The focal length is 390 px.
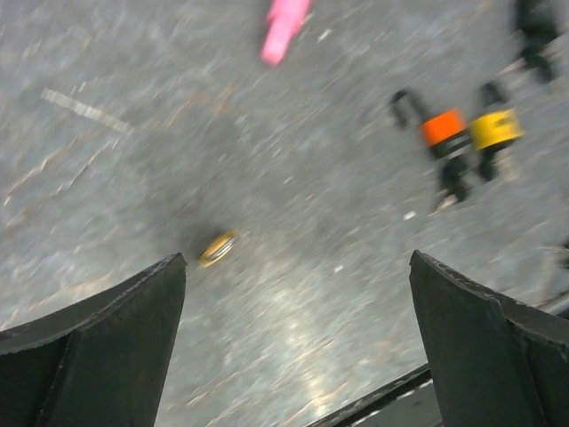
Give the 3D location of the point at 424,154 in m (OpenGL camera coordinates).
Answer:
(0.152, 0.064, -0.411)

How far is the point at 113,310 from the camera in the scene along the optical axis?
9.3 centimetres

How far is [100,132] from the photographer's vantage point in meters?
0.32

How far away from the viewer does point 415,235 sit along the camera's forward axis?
39.7 centimetres

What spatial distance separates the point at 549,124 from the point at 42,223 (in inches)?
22.29

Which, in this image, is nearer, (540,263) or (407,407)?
(407,407)

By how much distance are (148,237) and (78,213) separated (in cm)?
5.4

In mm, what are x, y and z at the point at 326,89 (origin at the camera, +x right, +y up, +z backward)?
(42, 123, -382)

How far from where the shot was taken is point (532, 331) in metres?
0.07

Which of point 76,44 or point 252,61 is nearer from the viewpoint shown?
point 76,44

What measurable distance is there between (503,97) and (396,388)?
1.171 feet

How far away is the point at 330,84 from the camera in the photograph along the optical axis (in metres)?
0.38

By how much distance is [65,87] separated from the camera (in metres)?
0.31

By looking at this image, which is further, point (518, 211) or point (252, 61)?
point (518, 211)

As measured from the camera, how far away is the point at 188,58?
1.126ft

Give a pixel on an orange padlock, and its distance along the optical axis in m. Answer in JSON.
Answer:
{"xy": [444, 129], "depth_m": 0.397}

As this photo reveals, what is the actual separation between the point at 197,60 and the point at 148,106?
0.201ft

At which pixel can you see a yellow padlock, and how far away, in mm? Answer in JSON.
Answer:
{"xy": [494, 130], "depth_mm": 407}

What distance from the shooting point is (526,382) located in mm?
71
